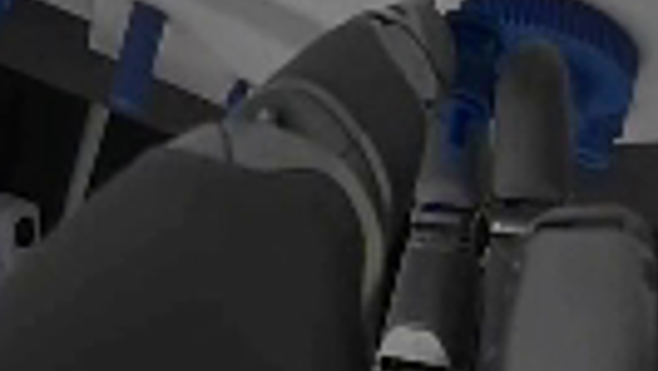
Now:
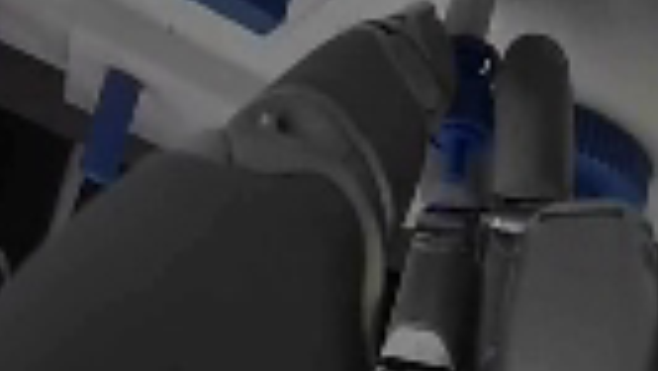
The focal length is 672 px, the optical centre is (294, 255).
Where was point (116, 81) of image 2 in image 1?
[141, 17]
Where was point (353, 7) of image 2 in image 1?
out of view
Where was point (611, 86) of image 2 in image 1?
out of view
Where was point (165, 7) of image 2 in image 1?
out of view
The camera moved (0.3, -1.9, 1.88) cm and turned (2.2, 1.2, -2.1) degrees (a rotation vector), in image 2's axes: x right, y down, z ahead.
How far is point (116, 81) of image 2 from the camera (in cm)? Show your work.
In image 1: (141, 17)
Lens distortion: too large to triangulate
Depth: about 25.5 cm
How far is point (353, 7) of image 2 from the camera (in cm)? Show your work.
In image 1: out of view, so can't triangulate
Depth: about 16.5 cm
